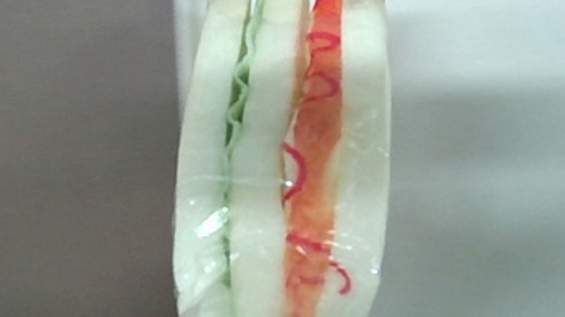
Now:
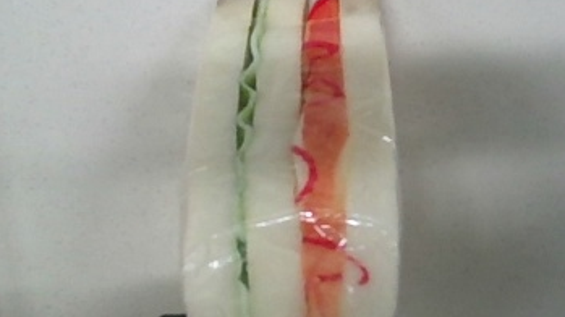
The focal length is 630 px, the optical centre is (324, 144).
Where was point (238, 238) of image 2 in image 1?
moved
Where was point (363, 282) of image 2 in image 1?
moved
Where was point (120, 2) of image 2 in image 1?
hidden
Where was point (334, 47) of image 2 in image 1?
moved
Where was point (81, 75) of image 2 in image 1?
hidden
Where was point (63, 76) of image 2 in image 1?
hidden
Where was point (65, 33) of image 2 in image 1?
hidden
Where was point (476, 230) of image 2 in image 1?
out of view
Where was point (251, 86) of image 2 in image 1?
moved
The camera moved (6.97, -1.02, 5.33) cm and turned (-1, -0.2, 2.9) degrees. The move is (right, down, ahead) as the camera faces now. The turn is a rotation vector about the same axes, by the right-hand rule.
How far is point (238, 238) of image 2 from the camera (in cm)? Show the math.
Match in image 1: it moved, so can't triangulate
Depth by eye ≈ 13.0 cm
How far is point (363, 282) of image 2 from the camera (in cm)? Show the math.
Match in image 1: it moved, so can't triangulate
Depth by eye ≈ 12.6 cm
